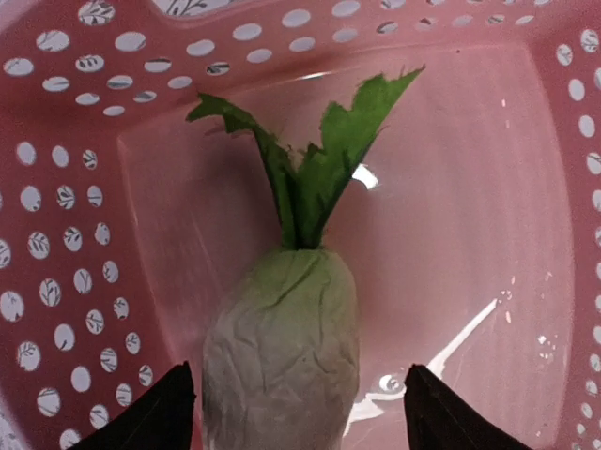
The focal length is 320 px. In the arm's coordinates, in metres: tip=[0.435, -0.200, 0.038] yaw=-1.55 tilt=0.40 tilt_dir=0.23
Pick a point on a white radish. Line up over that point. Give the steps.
White radish: pixel (283, 348)
Going straight down, the gripper lands at: (298, 382)
Gap right in the picture ≈ -0.004 m
Gap up in the picture ≈ 0.019 m
Picture right, in the arm's axes = (cos(yaw), sin(yaw)) = (cos(-1.55), sin(-1.55)) = (0.021, -1.000)
Picture up, in the arm's axes = (-sin(yaw), cos(yaw)) = (1.000, 0.021)
Move = gap right · picture right + gap up · picture up = -0.004 · (0.021, -1.000) + 0.019 · (1.000, 0.021) = (0.019, 0.004) m
New position = tip + move = (0.435, -0.200) + (0.019, 0.004) = (0.454, -0.196) m
Length of the move = √(0.019² + 0.004²) = 0.019 m
Lined up already (within 0.02 m)? 0.019 < 0.02, so yes
